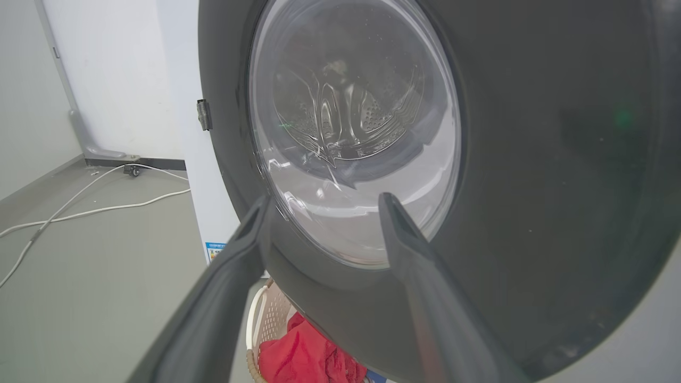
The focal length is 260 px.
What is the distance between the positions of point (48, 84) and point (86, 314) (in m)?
0.827

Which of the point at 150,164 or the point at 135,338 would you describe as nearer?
the point at 135,338

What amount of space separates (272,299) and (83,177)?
105.4cm

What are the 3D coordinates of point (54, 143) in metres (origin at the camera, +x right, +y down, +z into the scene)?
(-1.034, -0.149, 0.905)

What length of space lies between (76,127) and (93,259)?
0.626 m

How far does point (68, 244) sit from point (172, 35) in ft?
2.469

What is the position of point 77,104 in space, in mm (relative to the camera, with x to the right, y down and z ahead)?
(-995, -307, 956)

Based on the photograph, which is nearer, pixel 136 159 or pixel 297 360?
pixel 297 360

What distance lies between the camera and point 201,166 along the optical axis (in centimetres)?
48.3

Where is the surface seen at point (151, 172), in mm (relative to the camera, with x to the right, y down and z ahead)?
(-791, -50, 1094)

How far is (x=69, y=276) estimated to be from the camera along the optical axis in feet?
2.088

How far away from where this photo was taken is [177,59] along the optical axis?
0.389 metres

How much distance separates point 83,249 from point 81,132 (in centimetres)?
56.1

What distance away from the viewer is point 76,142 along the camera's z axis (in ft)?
3.266

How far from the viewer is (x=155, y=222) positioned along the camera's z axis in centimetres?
84.0

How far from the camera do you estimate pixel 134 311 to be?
0.579m

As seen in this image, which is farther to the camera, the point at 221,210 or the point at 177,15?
the point at 221,210

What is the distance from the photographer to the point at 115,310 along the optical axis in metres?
0.575

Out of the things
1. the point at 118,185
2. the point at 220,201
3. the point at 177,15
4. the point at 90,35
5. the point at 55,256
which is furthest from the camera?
the point at 118,185

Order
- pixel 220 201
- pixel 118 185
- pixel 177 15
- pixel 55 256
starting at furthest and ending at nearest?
1. pixel 118 185
2. pixel 55 256
3. pixel 220 201
4. pixel 177 15

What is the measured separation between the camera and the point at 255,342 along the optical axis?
409 millimetres

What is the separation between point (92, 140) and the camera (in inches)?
40.70

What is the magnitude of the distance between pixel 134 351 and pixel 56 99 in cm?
96.1
